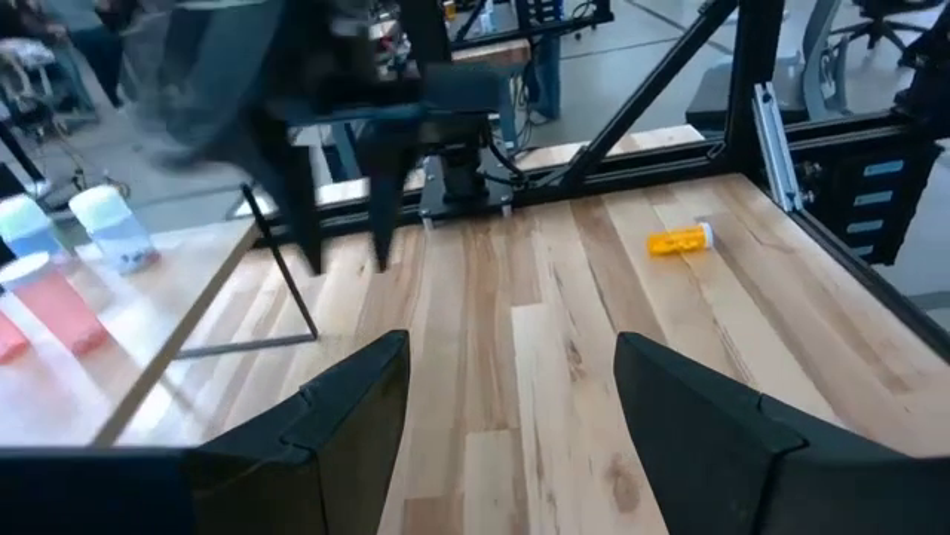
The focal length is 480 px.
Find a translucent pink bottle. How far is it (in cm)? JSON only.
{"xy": [31, 277], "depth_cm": 27.0}
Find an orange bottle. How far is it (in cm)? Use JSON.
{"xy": [680, 240], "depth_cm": 50.1}
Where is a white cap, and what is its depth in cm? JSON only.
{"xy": [100, 208], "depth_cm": 35.1}
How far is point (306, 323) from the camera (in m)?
0.49
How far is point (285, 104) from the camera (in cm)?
22.6
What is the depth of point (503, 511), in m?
0.32
